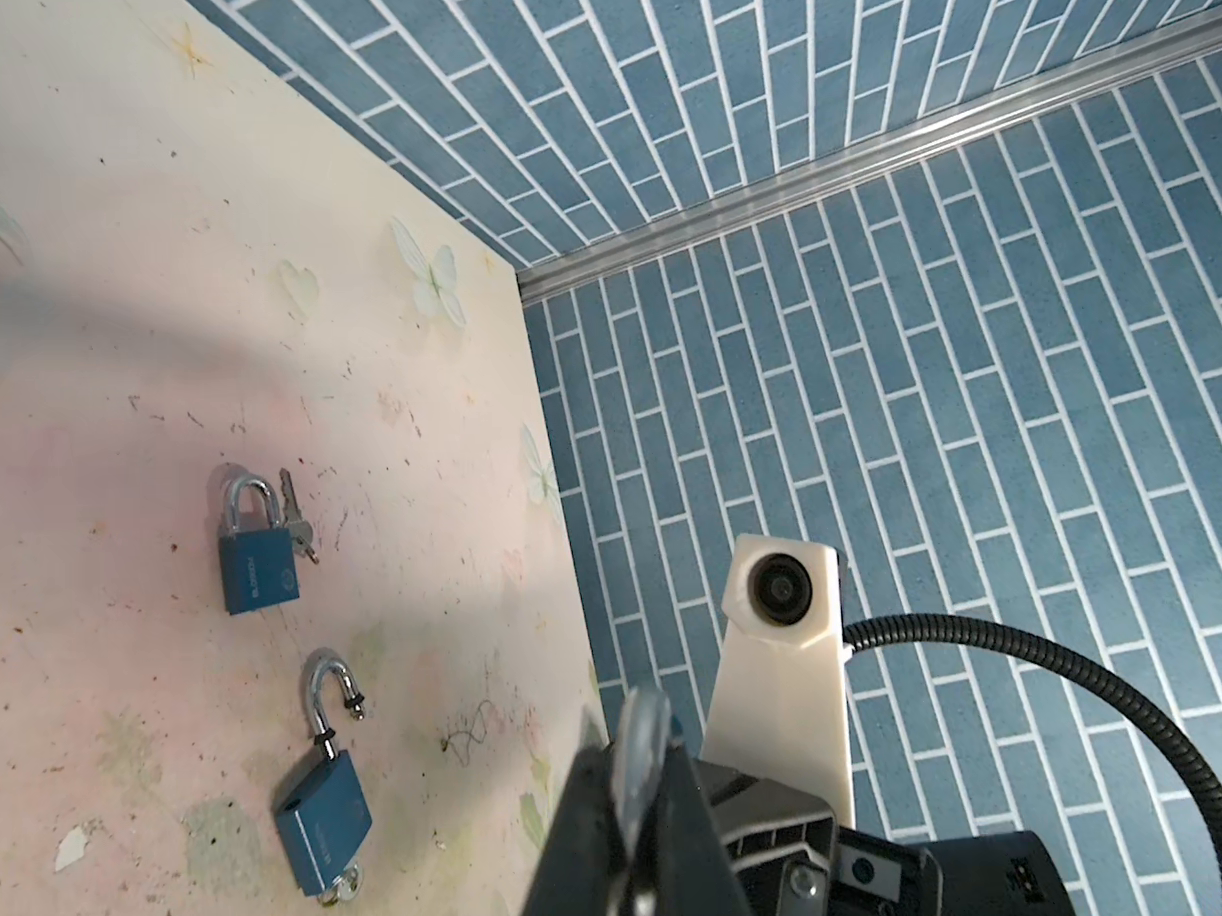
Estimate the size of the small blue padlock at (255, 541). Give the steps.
Physical size ≈ 6.5 cm
Edges: (249, 473), (262, 607)
Apparent size = √((262 − 249)² + (607 − 473)²) = 135 px
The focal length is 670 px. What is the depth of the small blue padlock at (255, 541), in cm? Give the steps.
Depth = focal length × physical size / apparent size = 670 × 6.5 / 135 = 32.3 cm
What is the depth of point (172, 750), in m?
0.28
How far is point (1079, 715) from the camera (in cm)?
66.2
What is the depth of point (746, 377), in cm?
80.6
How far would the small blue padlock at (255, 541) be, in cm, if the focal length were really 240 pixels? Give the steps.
Depth = focal length × physical size / apparent size = 240 × 6.5 / 135 = 11.6 cm
